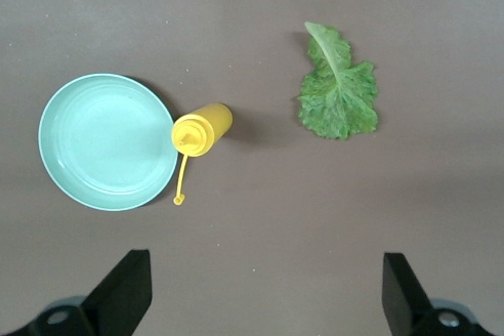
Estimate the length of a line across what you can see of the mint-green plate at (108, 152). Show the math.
True size ≈ 19.7 cm
Edges: (108, 74), (108, 210)
Size in pixels = 210 − 74 = 136 px
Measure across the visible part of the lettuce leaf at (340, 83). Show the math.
True size ≈ 13.9 cm
Edges: (335, 139), (344, 40)
Size in pixels = √((344 − 335)² + (139 − 40)²) = 99 px
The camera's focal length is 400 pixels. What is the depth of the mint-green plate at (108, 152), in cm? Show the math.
Distance = focal length × true size ÷ size in pixels = 400 × 19.7 ÷ 136 = 57.9 cm
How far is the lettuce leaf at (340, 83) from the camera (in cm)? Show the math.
Distance = focal length × true size ÷ size in pixels = 400 × 13.9 ÷ 99 = 56.2 cm
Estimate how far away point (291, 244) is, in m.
0.601
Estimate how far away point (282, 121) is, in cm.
57.4
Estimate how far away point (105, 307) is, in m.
0.114
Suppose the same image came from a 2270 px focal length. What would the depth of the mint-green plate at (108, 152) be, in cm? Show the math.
Distance = focal length × true size ÷ size in pixels = 2270 × 19.7 ÷ 136 = 328.8 cm
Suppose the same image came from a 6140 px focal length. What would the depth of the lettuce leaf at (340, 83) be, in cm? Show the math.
Distance = focal length × true size ÷ size in pixels = 6140 × 13.9 ÷ 99 = 862.1 cm
